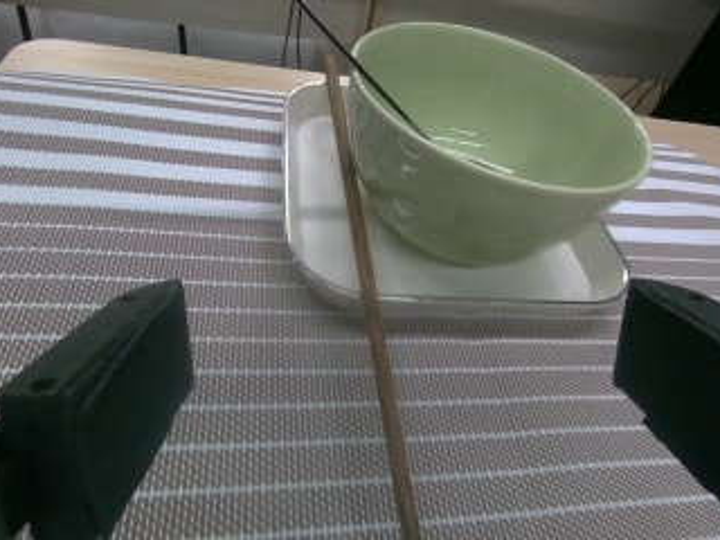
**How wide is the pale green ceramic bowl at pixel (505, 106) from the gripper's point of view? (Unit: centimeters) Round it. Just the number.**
12

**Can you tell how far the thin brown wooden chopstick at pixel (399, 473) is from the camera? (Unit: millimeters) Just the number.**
153

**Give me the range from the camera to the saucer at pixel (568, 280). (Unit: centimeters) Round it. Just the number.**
22

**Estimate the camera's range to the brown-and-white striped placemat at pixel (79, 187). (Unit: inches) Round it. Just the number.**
8

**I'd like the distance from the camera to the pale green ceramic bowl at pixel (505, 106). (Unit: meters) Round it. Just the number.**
0.24

